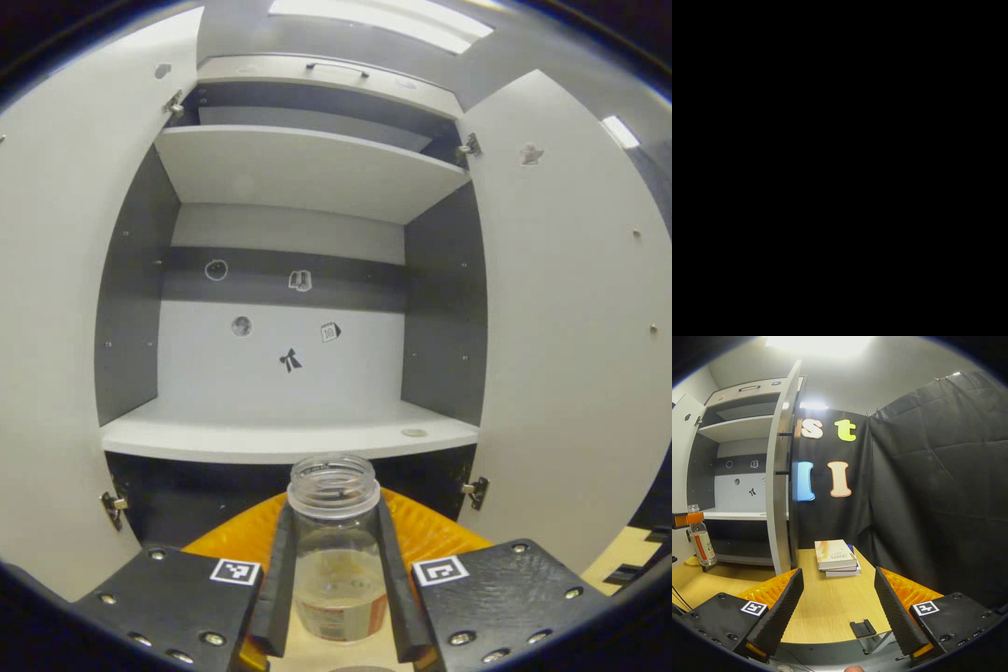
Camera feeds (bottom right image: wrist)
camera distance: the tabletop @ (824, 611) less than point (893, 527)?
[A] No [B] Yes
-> B
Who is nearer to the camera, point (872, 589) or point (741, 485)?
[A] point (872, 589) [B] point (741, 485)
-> A
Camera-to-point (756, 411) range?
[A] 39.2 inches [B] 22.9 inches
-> B
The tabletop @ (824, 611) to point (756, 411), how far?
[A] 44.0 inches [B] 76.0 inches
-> A
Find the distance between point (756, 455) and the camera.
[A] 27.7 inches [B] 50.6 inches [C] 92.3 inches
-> A
